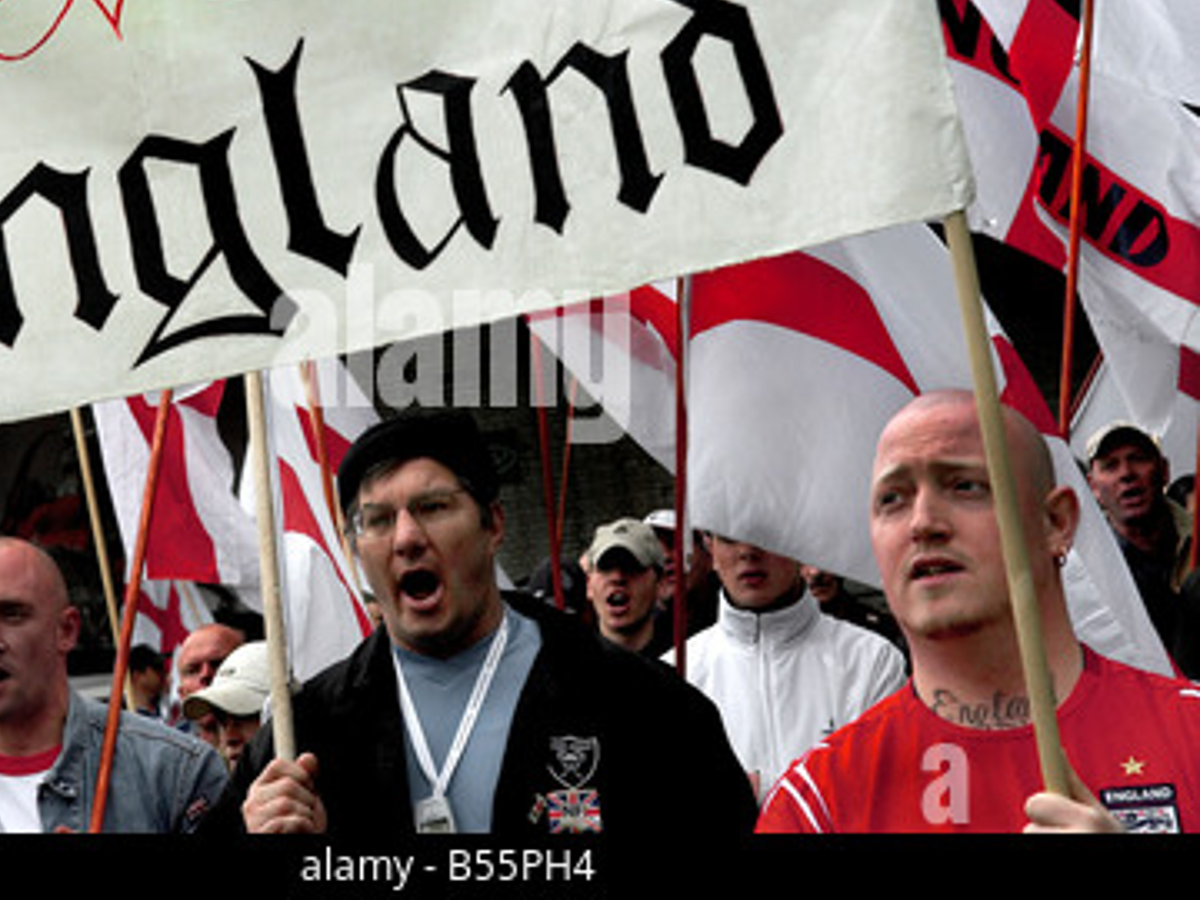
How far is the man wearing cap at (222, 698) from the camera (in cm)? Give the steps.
Edge pixels: (265, 642), (192, 718)
Physical size ~ 29.9 cm
Apparent size = sqrt((265 - 192)**2 + (718 - 642)**2) = 105 px
Focal length ~ 2100 px
Depth = focal length * physical size / apparent size = 2100 * 29.9 / 105 = 598.0 cm
